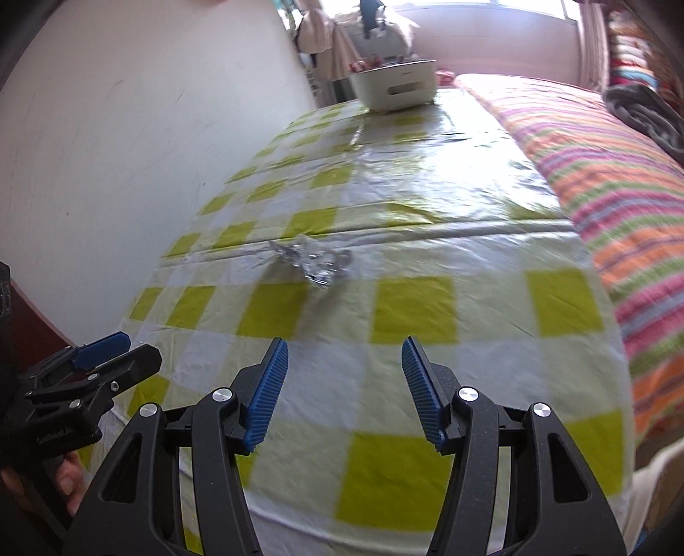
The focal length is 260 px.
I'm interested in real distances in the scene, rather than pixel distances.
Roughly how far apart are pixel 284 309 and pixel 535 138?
0.481m

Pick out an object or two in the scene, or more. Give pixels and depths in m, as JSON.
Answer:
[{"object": "wrapper", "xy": [316, 262], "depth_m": 0.230}, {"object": "white tub", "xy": [395, 86], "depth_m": 0.464}]

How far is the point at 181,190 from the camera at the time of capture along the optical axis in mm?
583

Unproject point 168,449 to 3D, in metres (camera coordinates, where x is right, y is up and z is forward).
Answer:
(-0.054, -0.053, 0.055)

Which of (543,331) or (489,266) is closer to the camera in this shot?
(543,331)

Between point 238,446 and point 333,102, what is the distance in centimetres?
195.8

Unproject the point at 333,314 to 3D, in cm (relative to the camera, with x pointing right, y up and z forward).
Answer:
(-0.8, -2.5, 19.0)

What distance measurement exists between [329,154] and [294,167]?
6.5 cm

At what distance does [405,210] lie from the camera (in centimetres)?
24.9

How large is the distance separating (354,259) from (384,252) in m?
0.026

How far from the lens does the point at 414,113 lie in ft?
1.595

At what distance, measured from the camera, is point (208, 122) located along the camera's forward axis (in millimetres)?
630

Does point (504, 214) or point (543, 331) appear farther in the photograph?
point (504, 214)

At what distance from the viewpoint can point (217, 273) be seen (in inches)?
10.65

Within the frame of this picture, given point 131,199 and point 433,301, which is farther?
point 131,199

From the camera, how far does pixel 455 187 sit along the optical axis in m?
0.254

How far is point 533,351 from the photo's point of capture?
124 millimetres

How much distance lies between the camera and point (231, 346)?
0.195 meters
